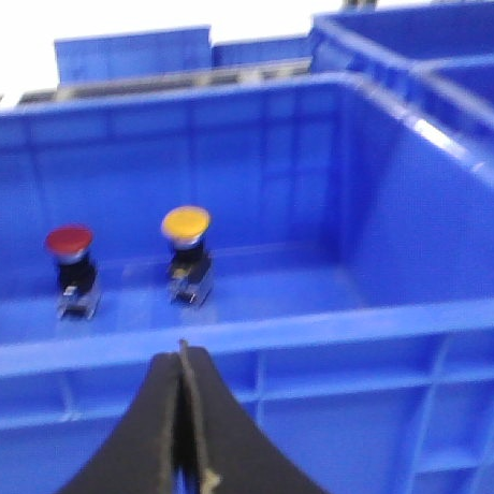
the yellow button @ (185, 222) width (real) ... 0.039 m
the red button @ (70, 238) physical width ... 0.037 m
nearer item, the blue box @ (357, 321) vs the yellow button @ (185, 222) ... The blue box
